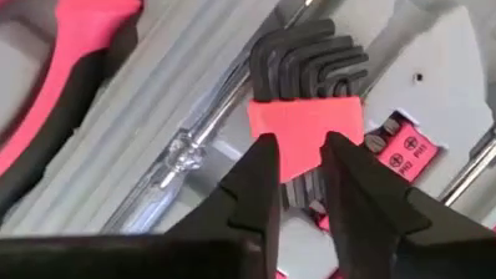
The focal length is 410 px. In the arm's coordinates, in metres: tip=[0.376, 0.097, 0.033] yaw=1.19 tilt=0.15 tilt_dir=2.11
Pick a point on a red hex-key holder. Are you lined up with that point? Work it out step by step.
Red hex-key holder: pixel (294, 130)
Spot straight below the gripper: (297, 140)
Error right in the picture ≈ 0.000 m
Error up in the picture ≈ 0.003 m
Picture right, in the arm's axes = (cos(yaw), sin(yaw)) = (cos(1.19), sin(1.19)) = (0.372, 0.928)
Picture up, in the arm's axes = (-sin(yaw), cos(yaw)) = (-0.928, 0.372)
Move = error right × picture right + error up × picture up = 0.000 × (0.372, 0.928) + 0.003 × (-0.928, 0.372) = (-0.003, 0.001) m
Goal = tip + move = (0.376, 0.097) + (-0.003, 0.001) = (0.373, 0.098) m
Distance to move = √((-0.003)² + 0.001²) = 0.003 m
Lined up (within 0.02 m)? 0.003 < 0.02, so yes
